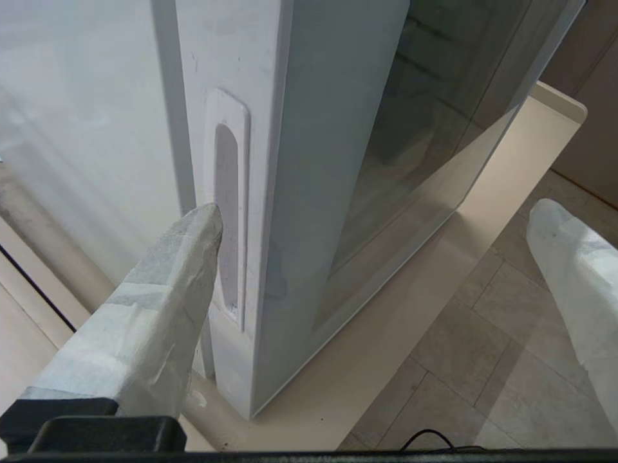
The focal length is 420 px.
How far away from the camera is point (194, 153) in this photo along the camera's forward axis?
0.170 metres

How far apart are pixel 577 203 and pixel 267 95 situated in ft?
8.334

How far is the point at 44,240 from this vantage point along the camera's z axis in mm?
459

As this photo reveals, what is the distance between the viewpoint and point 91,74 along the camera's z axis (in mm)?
190

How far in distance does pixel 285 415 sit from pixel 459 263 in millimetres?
280

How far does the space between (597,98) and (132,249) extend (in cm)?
228.5

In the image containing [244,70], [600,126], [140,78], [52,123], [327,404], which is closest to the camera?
[244,70]

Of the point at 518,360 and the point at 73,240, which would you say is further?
the point at 518,360

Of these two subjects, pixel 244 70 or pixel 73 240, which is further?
pixel 73 240

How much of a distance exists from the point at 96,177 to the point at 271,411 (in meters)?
0.242

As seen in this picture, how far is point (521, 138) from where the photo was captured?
0.710m

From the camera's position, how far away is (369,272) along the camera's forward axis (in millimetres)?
365

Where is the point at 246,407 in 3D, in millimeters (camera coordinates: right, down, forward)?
(-49, 139, 333)

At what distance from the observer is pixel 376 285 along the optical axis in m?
0.428

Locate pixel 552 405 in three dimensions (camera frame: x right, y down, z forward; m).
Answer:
(0.868, 0.620, 1.407)

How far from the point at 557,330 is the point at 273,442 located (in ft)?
5.357

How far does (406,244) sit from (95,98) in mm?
308

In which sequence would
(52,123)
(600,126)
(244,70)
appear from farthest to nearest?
(600,126), (52,123), (244,70)

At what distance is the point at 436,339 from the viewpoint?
1470 mm

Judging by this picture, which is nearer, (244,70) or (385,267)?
(244,70)

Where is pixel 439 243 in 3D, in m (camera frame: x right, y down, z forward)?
(0.169, 0.015, 0.527)

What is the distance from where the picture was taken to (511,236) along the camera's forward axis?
6.069 ft

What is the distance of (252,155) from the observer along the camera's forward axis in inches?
5.56
